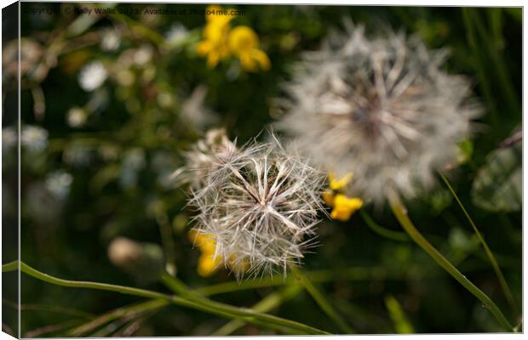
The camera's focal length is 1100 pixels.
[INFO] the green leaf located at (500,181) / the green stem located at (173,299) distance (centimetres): 9
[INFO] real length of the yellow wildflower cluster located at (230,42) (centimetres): 2
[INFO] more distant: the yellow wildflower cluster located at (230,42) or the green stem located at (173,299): yellow wildflower cluster
